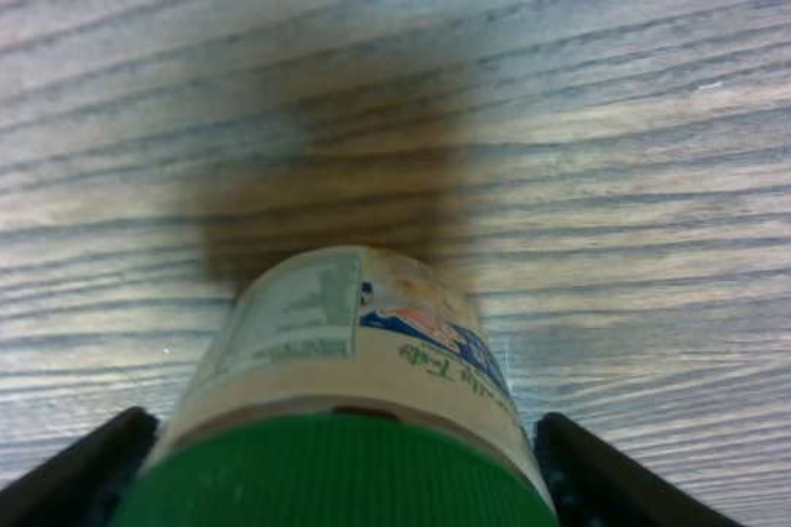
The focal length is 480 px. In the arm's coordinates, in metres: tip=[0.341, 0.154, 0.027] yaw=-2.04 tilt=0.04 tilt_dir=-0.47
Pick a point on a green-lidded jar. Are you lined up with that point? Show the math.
Green-lidded jar: pixel (347, 422)
Spot straight below the gripper: (358, 345)
Gap right in the picture ≈ -0.002 m
Gap up in the picture ≈ 0.026 m (measured in the arm's xy plane; from this camera angle, the point appears below the landing spot)
Picture right, in the arm's axes = (cos(yaw), sin(yaw)) = (cos(-2.04), sin(-2.04)) = (-0.452, -0.892)
Picture up, in the arm's axes = (-sin(yaw), cos(yaw)) = (0.892, -0.452)
Move = gap right * picture right + gap up * picture up = -0.002 * (-0.452, -0.892) + 0.026 * (0.892, -0.452) = (0.024, -0.010) m
New position = tip + move = (0.341, 0.154) + (0.024, -0.010) = (0.365, 0.144) m
Length of the move = sqrt(0.024^2 + (-0.010)^2) = 0.026 m
Lined up (within 0.02 m)? 0.026 >= 0.02, so no
